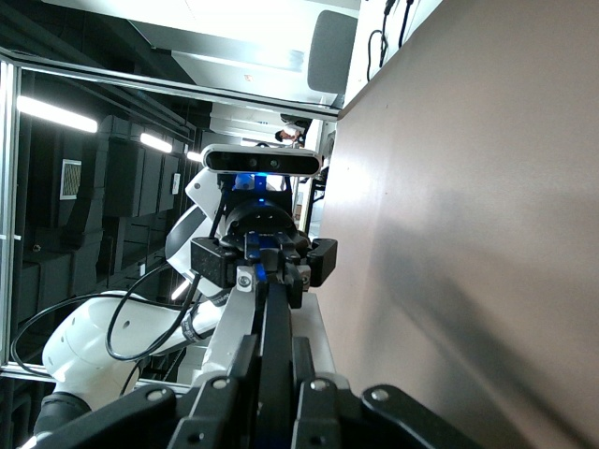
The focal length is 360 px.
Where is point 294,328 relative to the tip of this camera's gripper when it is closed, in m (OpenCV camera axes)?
(0.007, -0.004, 0.034)

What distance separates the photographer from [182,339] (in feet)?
1.579

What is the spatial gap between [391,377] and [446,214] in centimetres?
21.6

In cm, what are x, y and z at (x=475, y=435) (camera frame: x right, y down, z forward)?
(12.8, 15.4, 26.4)

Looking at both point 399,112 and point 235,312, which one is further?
point 399,112

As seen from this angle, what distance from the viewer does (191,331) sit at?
466 mm

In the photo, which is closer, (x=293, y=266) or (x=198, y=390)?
(x=198, y=390)

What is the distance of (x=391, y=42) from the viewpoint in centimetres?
71.4

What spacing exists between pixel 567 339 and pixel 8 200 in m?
1.714

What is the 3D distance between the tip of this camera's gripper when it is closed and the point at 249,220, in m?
0.138

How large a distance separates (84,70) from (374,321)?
1271mm

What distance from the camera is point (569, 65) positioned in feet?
0.744

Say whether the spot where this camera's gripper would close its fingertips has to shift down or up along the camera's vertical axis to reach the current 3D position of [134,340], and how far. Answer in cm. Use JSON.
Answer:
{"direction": "down", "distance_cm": 9.9}

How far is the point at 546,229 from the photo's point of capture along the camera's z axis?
8.89 inches

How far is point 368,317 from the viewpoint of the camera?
22.94 inches

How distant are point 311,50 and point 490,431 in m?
2.167

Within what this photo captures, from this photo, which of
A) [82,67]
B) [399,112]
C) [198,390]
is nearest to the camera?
[198,390]

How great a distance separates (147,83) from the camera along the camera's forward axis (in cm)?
123.5

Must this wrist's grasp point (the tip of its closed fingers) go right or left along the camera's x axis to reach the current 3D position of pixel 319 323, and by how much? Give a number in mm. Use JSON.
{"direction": "right", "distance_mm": 21}

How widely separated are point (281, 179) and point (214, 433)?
9.61 inches

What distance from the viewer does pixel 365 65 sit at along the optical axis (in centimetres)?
97.1

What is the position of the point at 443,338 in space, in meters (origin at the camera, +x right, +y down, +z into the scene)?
(0.130, 0.104, 0.333)

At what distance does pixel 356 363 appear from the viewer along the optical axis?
24.07 inches

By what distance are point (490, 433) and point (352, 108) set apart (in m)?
0.940

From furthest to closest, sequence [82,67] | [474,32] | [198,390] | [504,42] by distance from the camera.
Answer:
[82,67]
[474,32]
[504,42]
[198,390]

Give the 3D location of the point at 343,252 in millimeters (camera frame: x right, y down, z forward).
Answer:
(98, 62, 870)
